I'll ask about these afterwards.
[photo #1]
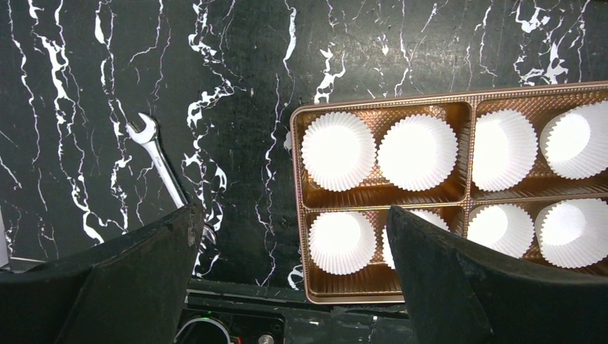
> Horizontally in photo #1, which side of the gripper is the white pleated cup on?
right
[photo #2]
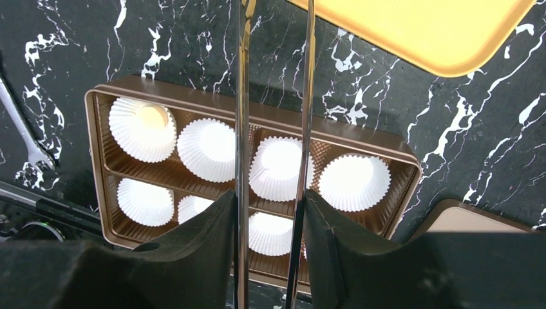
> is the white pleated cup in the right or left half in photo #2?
right
